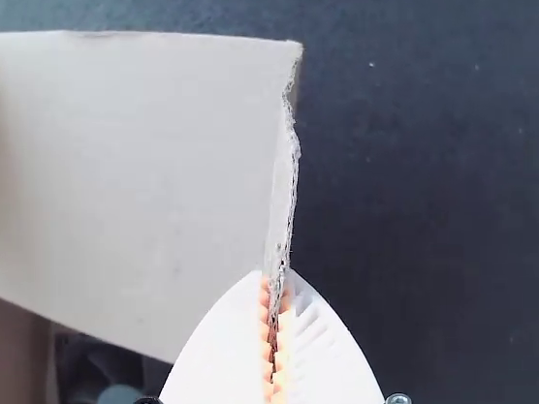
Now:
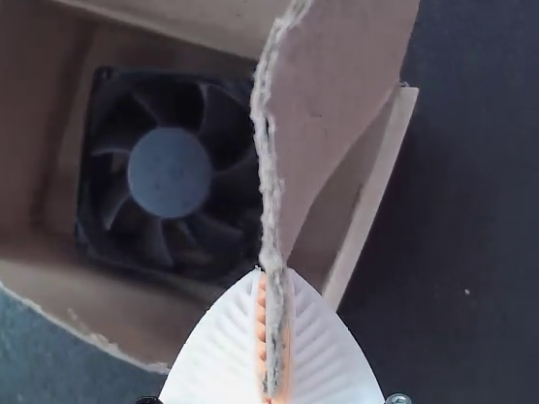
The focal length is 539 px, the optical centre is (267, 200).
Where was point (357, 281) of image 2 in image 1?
out of view
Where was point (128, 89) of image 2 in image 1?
[84, 353]
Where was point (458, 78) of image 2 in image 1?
[366, 310]
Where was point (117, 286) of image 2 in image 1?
out of view
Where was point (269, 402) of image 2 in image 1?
moved
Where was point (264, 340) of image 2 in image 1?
moved
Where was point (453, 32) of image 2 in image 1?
[358, 266]
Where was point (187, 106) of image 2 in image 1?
[132, 367]
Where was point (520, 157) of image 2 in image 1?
[434, 368]
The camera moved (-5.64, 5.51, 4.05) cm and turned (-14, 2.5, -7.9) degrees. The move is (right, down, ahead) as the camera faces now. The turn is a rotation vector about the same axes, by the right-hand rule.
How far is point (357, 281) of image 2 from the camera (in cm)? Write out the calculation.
Same point in image 1: out of view, so can't triangulate
Depth ≈ 25.6 cm
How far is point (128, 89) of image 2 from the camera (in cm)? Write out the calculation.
Same point in image 1: (84, 353)
Lens distortion: too large to triangulate
Depth ≈ 24.2 cm
